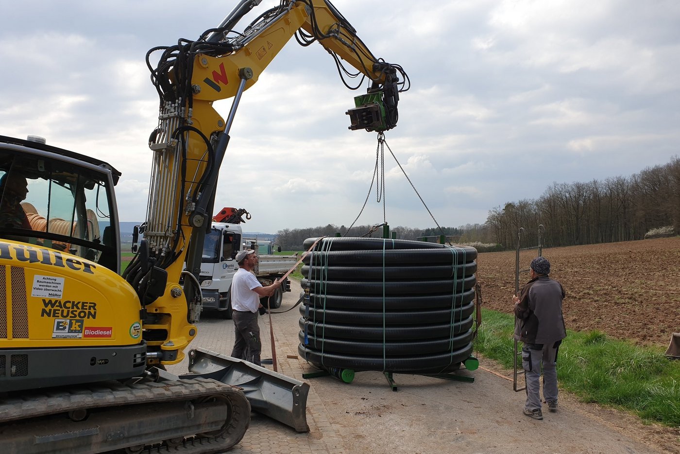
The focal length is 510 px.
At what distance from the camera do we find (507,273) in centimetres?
2520

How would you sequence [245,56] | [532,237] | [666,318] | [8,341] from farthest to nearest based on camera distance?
1. [532,237]
2. [666,318]
3. [245,56]
4. [8,341]

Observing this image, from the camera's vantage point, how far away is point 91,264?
4.22 m

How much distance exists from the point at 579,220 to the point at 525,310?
6275 cm

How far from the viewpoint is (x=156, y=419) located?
14.4 feet

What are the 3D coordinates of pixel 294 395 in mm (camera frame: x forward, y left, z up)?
(5191, 463, -1723)

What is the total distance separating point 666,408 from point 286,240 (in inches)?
1410

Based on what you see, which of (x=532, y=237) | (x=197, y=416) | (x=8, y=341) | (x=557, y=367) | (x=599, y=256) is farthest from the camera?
(x=532, y=237)

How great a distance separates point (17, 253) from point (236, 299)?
370cm

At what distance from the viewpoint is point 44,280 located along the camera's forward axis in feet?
12.5

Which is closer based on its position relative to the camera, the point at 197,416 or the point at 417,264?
the point at 197,416

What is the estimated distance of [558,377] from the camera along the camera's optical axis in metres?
7.44

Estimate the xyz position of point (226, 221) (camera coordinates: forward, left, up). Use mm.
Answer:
(15188, 3386, 152)

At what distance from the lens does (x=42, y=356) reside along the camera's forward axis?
3.84 meters

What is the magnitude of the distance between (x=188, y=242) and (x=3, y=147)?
1.93 m

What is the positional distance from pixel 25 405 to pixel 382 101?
6.86m

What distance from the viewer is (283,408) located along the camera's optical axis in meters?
5.36

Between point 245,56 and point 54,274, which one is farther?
point 245,56

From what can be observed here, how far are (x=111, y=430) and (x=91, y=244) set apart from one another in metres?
1.64

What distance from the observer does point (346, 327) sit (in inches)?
274

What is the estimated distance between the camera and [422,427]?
5520mm

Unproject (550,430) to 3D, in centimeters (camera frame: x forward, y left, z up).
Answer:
(548, -226, -220)

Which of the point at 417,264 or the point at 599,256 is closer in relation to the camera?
the point at 417,264
